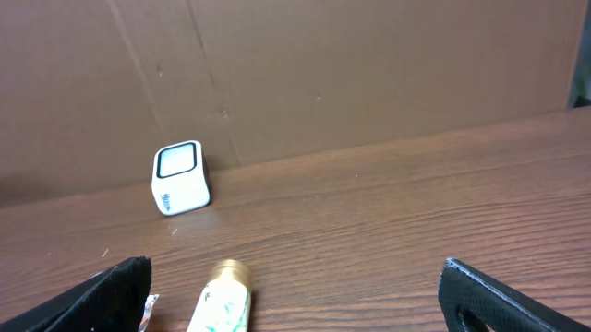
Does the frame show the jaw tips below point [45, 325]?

No.

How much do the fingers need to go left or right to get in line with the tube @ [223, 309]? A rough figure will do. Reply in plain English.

Roughly 6 centimeters left.

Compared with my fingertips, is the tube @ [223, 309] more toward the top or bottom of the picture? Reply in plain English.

The tube @ [223, 309] is nearer the bottom of the picture than the fingertips.

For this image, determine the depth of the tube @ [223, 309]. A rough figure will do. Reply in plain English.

27 centimeters.

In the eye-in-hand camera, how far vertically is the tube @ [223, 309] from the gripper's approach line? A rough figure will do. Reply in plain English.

16 centimeters down in the wrist view.

